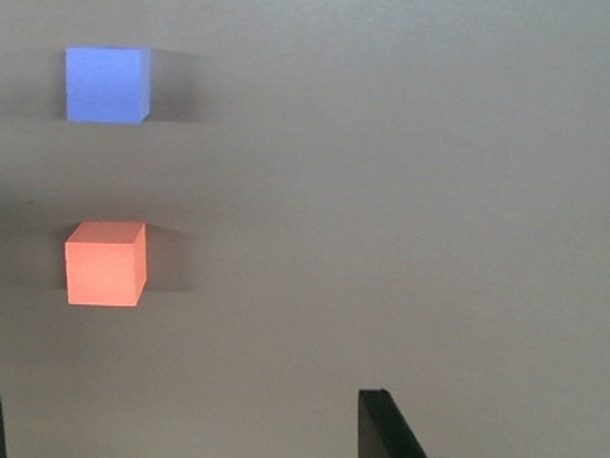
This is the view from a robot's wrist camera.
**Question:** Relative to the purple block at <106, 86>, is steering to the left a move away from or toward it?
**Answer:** toward

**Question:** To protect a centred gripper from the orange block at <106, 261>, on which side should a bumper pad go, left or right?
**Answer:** left

